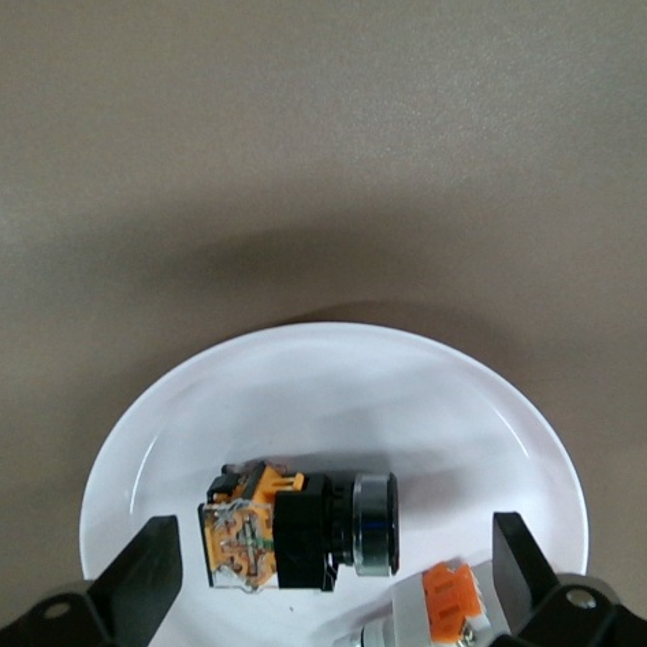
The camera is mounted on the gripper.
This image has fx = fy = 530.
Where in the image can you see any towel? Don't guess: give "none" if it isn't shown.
none
